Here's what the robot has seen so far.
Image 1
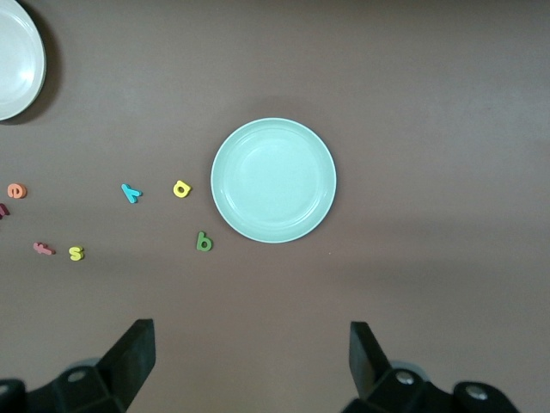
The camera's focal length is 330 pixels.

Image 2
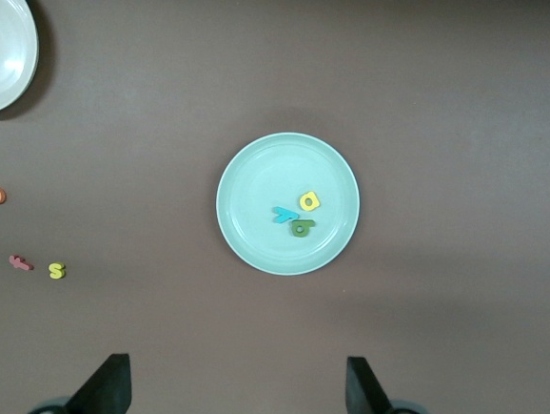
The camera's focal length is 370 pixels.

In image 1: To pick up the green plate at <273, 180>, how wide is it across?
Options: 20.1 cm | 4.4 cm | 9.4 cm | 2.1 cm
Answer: 20.1 cm
